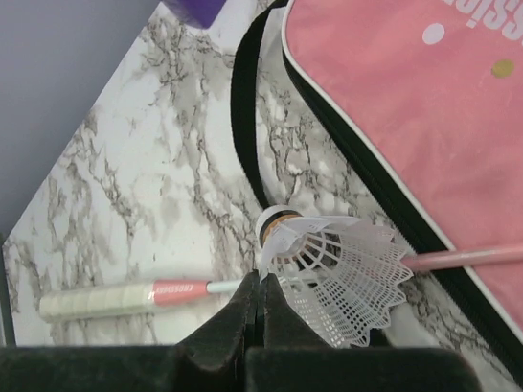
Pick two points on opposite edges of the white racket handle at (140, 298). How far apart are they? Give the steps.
Real size ≈ 2.3 cm
Opposite edges: (138, 281), (142, 313)
Size in pixels = √((142 − 138)² + (313 − 281)²) = 32 px
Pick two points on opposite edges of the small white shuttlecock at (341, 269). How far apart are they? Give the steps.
Real size ≈ 7.7 cm
Opposite edges: (278, 206), (389, 316)
Size in pixels = √((389 − 278)² + (316 − 206)²) = 156 px
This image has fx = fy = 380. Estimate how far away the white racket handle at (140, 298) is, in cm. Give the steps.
Depth = focal length × real size / size in pixels = 380 × 2.3 / 32 = 27.3 cm
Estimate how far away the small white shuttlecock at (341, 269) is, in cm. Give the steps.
Depth = focal length × real size / size in pixels = 380 × 7.7 / 156 = 18.8 cm
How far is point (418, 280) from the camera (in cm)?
18.1
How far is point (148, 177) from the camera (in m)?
0.325
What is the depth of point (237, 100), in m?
0.263
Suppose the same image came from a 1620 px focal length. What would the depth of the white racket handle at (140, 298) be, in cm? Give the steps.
Depth = focal length × real size / size in pixels = 1620 × 2.3 / 32 = 116.4 cm
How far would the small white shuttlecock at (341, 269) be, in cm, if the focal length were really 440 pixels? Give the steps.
Depth = focal length × real size / size in pixels = 440 × 7.7 / 156 = 21.7 cm
